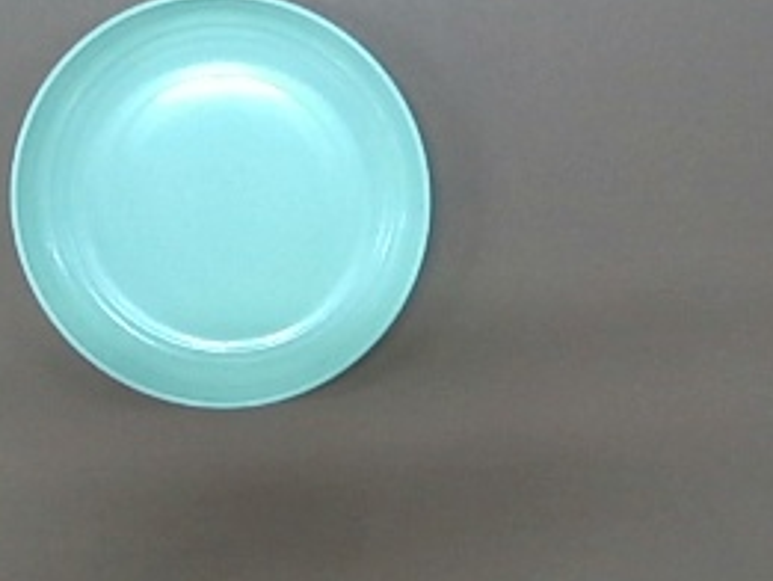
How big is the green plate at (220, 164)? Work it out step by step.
Real size: about 19.6 cm
Opposite edges: (73, 51), (368, 346)
Apparent size = sqrt((368 - 73)^2 + (346 - 51)^2) = 417 px
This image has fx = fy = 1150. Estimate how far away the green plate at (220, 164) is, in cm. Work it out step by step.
Distance from the camera = focal length * real size / apparent size = 1150 * 19.6 / 417 = 54.1 cm
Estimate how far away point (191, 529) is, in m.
0.589
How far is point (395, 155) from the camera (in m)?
0.545
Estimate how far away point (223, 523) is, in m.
0.588
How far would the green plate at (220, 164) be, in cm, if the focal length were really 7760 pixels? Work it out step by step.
Distance from the camera = focal length * real size / apparent size = 7760 * 19.6 / 417 = 364.7 cm
